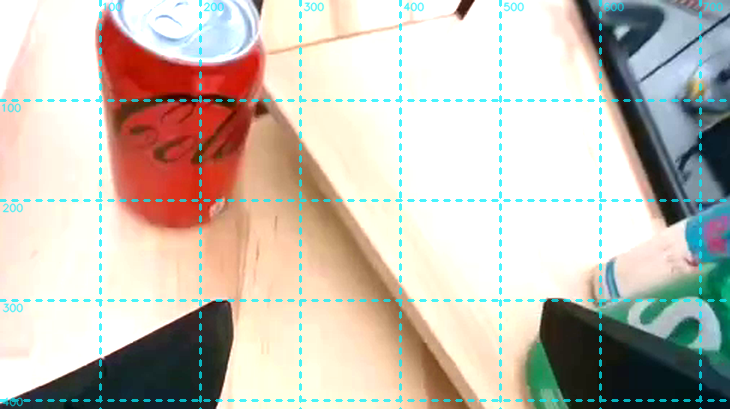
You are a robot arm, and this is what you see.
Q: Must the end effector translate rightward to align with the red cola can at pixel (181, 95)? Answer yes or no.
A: No
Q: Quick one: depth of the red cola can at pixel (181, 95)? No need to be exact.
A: ~18 cm
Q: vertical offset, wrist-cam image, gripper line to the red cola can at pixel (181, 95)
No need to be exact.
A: Up: 4 cm
